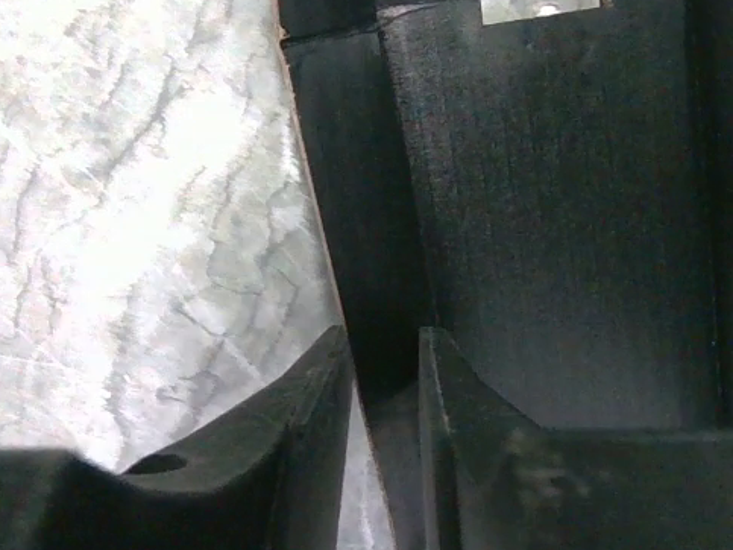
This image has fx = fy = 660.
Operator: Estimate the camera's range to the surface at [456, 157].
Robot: About 5.7 in.
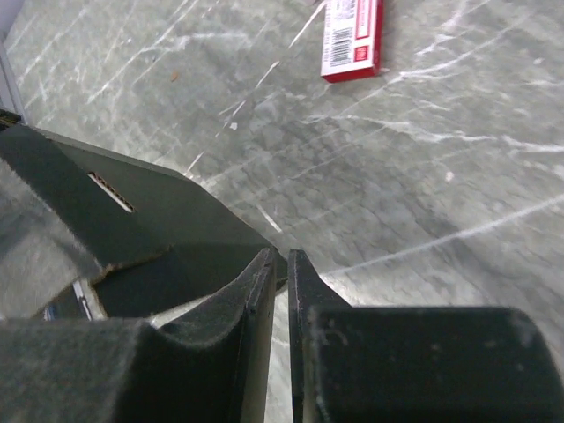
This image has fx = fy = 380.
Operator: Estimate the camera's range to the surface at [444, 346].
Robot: About 1.2 in.
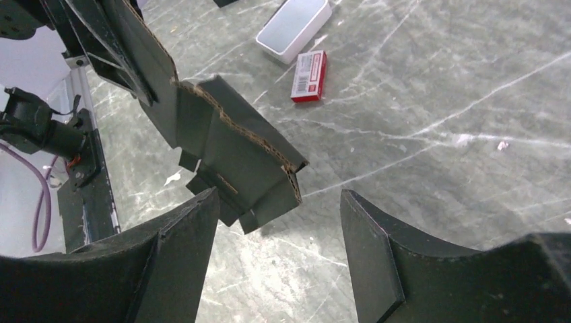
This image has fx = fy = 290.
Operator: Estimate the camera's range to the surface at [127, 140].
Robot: About 21.1 in.
